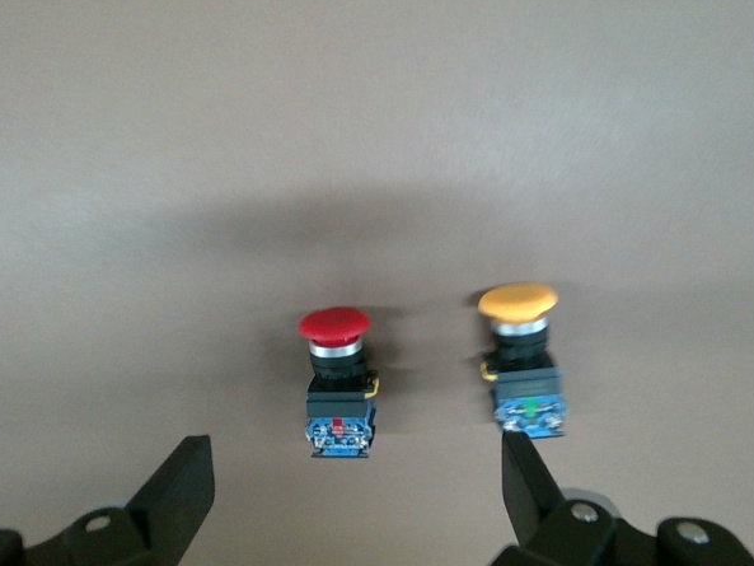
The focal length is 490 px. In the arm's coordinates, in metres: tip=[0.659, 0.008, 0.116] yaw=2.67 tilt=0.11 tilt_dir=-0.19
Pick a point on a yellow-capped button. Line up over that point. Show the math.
Yellow-capped button: pixel (511, 304)
Going straight down, the gripper lands at: (390, 337)
Gap right in the image ≈ 0.063 m
Gap up in the image ≈ 0.026 m
Image right, in the arm's axes = (cos(yaw), sin(yaw)) = (cos(2.67), sin(2.67)) = (-0.891, 0.454)
Image up, in the arm's axes = (-sin(yaw), cos(yaw)) = (-0.454, -0.891)
Move = gap right × image right + gap up × image up = 0.063 × (-0.891, 0.454) + 0.026 × (-0.454, -0.891) = (-0.068, 0.005) m
Goal = tip + move = (0.659, 0.008) + (-0.068, 0.005) = (0.591, 0.013) m
Distance to move = √((-0.068)² + 0.005²) = 0.068 m
Lined up to begin with (within 0.02 m)? 0.068 ≥ 0.02, so no
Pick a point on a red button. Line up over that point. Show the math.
Red button: pixel (333, 327)
Going straight down, the gripper lands at: (390, 337)
Gap right in the image ≈ -0.028 m
Gap up in the image ≈ 0.013 m
Image right, in the arm's axes = (cos(yaw), sin(yaw)) = (cos(2.67), sin(2.67)) = (-0.891, 0.454)
Image up, in the arm's axes = (-sin(yaw), cos(yaw)) = (-0.454, -0.891)
Move = gap right × image right + gap up × image up = -0.028 × (-0.891, 0.454) + 0.013 × (-0.454, -0.891) = (0.019, -0.024) m
Goal = tip + move = (0.659, 0.008) + (0.019, -0.024) = (0.678, -0.016) m
Distance to move = √(0.019² + (-0.024)²) = 0.031 m
Lined up to begin with (within 0.02 m)? 0.031 ≥ 0.02, so no
